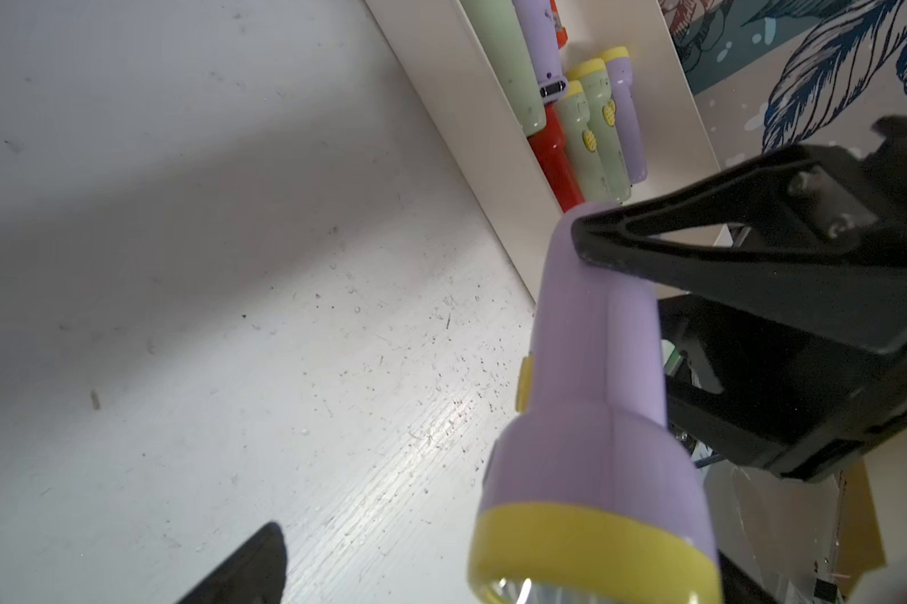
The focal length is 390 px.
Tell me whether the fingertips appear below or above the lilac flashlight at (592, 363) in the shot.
below
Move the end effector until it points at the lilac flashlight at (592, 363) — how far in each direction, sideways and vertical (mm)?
right: 29 and up: 38
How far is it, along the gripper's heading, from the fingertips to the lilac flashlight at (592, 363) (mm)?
15
